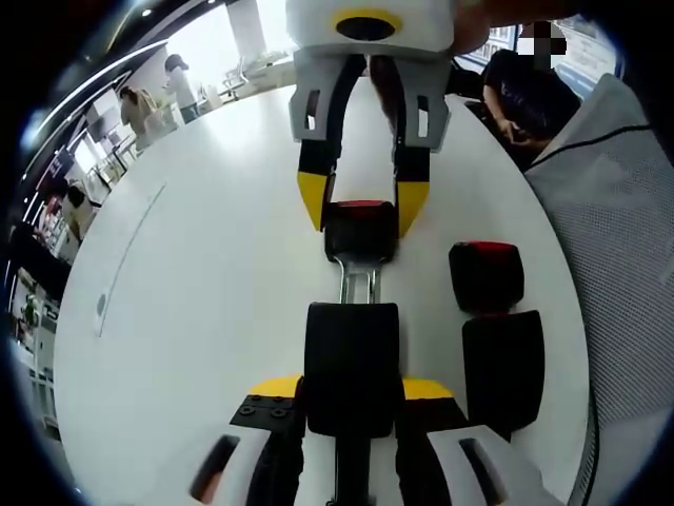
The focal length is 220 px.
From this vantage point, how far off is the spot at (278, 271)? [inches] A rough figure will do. 6 in
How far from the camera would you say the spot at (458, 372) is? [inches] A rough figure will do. 5 in
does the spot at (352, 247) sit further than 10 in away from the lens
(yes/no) no
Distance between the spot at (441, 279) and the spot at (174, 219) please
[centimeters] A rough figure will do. 29 cm
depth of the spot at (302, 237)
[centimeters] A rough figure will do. 17 cm
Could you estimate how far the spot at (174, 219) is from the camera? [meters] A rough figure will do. 0.21 m
